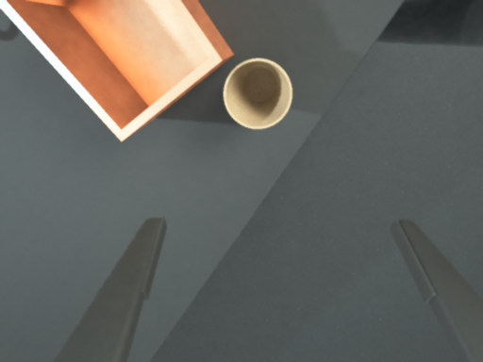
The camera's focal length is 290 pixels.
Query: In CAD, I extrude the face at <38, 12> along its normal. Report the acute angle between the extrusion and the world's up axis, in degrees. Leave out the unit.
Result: 90
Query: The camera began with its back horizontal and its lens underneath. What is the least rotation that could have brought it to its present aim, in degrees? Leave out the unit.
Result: 27
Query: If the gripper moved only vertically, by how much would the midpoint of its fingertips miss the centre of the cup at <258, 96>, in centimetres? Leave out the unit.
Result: 2.6
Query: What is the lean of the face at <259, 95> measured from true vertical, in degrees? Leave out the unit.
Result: 89
